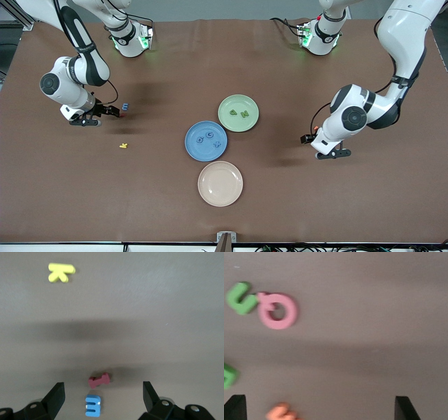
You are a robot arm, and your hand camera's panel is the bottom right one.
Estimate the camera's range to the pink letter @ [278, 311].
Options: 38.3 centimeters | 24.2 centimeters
24.2 centimeters
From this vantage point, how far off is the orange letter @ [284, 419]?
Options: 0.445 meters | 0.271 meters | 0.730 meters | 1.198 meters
0.271 meters
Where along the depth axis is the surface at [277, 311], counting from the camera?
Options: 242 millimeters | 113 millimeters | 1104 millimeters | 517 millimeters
242 millimeters
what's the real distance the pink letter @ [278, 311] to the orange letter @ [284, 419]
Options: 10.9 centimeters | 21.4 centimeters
10.9 centimeters
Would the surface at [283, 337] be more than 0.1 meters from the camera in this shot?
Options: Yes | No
Yes
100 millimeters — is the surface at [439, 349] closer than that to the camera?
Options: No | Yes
No
